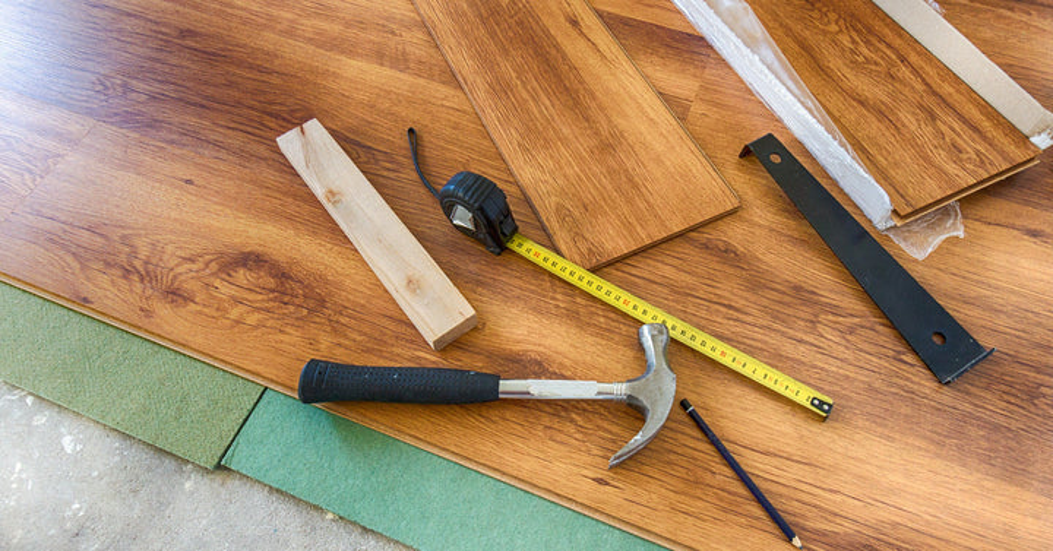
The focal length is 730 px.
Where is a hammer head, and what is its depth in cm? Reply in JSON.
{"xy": [650, 390], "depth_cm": 59.4}
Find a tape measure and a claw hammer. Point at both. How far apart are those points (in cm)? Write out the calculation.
Tape measure: at (502, 234), depth ≈ 66.2 cm
Claw hammer: at (496, 388), depth ≈ 60.1 cm
Gap across the image ≈ 13.0 cm
Depth gap = 66.2 − 60.1 = 6.1 cm
Straight-line distance = √(gap across the image² + depth gap²) = √(13.0² + 6.1²) = 14.4 cm
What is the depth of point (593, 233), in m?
0.680
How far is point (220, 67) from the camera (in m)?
0.810
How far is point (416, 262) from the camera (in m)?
0.663
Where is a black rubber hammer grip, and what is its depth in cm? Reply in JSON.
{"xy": [394, 385], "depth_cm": 60.4}
